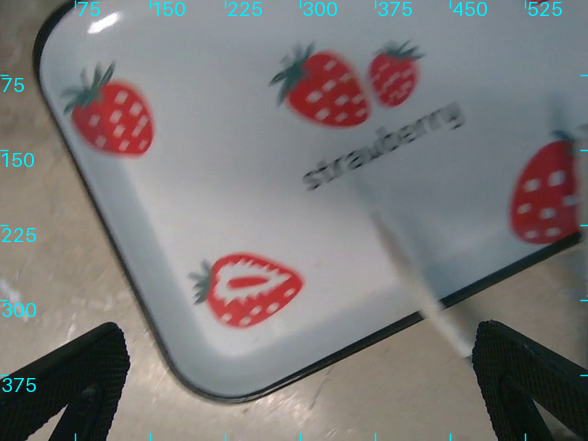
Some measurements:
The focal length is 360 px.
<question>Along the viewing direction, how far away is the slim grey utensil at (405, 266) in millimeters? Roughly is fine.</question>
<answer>229 millimeters</answer>
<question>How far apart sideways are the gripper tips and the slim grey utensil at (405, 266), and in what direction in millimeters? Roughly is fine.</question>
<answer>right 68 millimeters</answer>
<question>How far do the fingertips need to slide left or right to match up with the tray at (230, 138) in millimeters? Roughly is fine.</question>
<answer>left 44 millimeters</answer>
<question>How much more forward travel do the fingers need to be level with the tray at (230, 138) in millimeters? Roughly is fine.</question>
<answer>155 millimeters</answer>
